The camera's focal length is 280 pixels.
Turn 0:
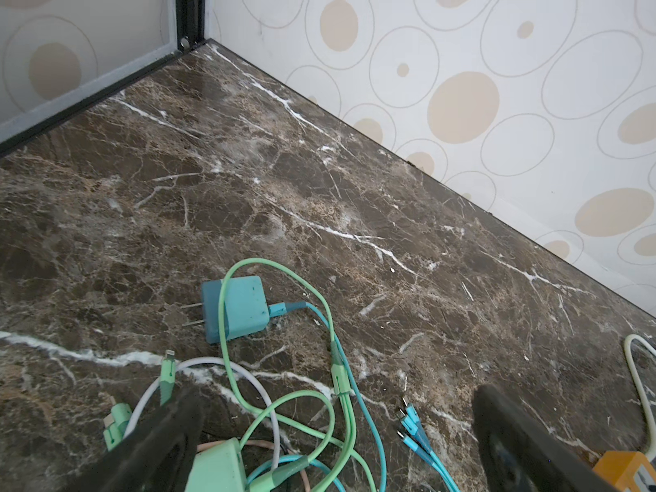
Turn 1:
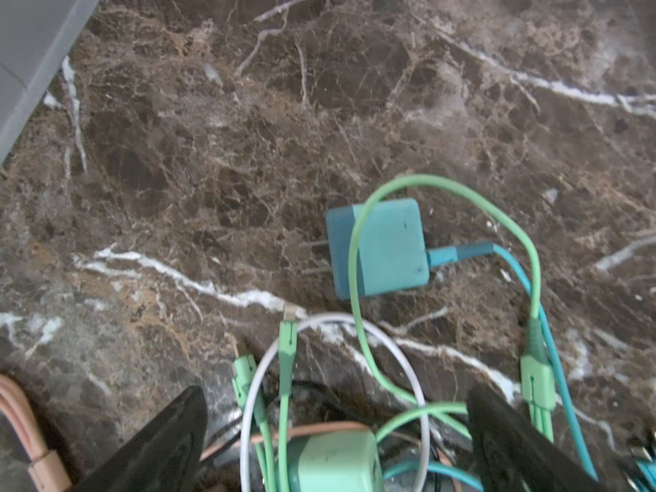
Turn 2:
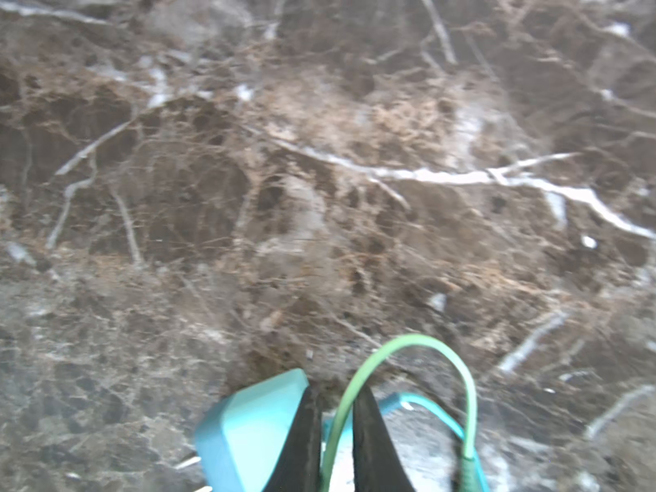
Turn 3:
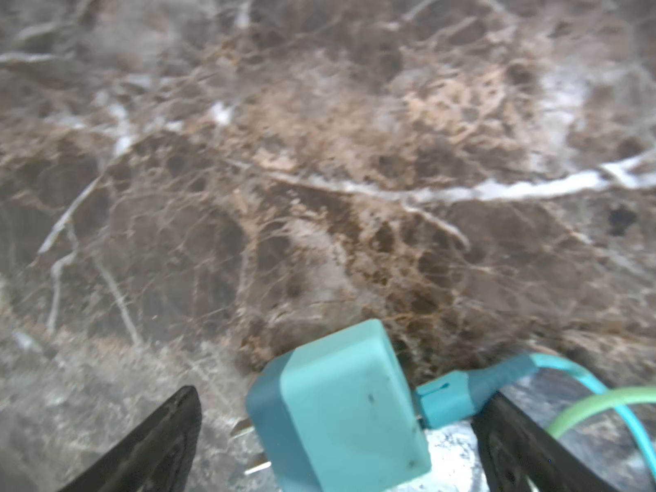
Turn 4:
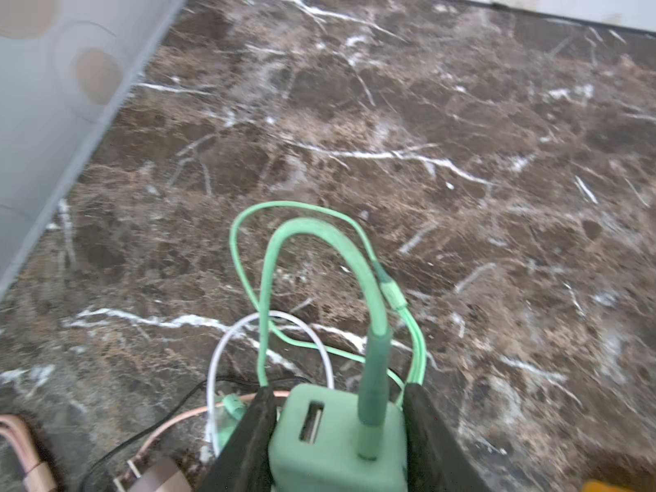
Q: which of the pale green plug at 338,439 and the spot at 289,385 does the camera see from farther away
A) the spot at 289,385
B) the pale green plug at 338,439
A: A
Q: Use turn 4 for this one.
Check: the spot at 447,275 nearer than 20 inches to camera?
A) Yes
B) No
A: A
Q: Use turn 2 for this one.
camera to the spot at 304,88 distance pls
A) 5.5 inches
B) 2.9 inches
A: A
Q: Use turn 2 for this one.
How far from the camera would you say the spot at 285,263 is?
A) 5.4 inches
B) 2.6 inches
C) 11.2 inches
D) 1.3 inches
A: A
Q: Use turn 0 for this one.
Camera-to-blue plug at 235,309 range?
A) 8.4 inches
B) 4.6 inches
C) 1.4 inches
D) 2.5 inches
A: A
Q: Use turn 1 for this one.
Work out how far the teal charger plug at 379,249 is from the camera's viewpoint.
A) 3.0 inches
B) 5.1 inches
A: B
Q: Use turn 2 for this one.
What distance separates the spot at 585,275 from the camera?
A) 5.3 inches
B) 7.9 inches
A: A
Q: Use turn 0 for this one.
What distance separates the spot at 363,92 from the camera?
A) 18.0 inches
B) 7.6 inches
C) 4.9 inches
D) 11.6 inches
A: A
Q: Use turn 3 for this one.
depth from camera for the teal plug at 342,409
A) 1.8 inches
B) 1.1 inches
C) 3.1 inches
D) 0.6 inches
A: C
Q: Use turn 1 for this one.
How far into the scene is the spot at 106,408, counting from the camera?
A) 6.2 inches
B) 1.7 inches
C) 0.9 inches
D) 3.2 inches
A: A
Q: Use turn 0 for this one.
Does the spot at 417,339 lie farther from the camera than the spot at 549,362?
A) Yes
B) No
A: B
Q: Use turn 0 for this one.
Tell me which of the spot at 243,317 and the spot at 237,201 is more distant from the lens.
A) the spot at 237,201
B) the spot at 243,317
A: A
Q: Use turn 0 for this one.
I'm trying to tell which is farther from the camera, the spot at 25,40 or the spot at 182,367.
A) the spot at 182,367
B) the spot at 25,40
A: B
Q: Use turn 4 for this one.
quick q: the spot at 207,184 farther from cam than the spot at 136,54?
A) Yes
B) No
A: B
